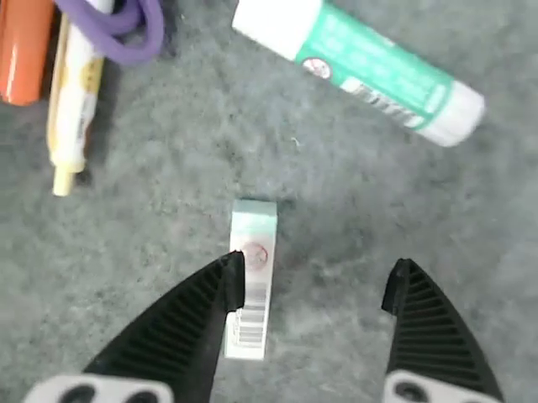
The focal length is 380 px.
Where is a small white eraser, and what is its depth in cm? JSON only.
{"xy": [252, 277], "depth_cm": 13.6}
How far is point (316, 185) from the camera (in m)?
0.145
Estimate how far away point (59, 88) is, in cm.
12.3
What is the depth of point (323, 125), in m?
0.139
